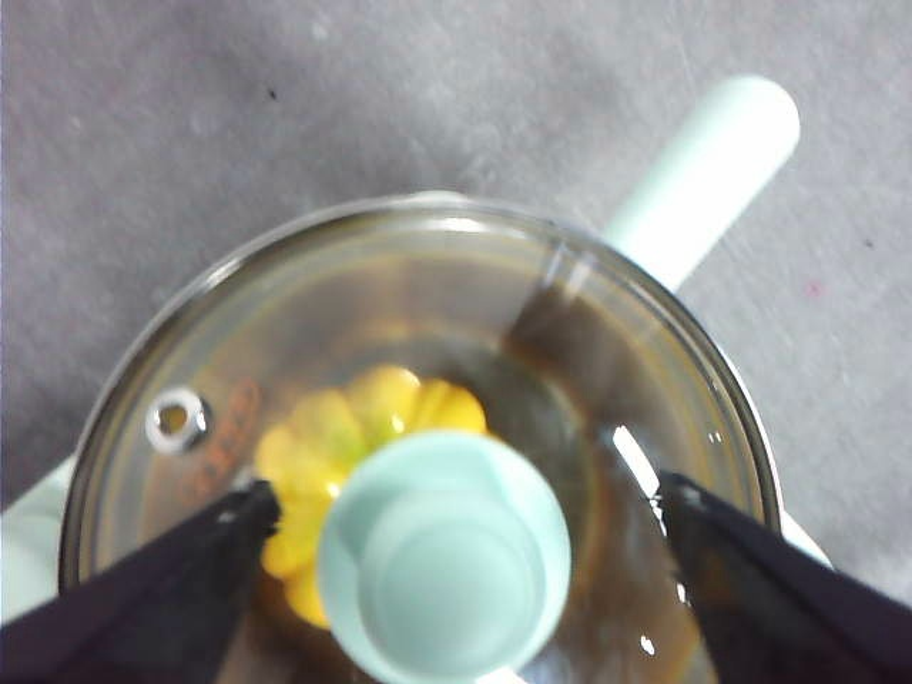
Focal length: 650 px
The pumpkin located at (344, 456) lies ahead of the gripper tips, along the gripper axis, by 3cm.
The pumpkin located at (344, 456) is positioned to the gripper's left.
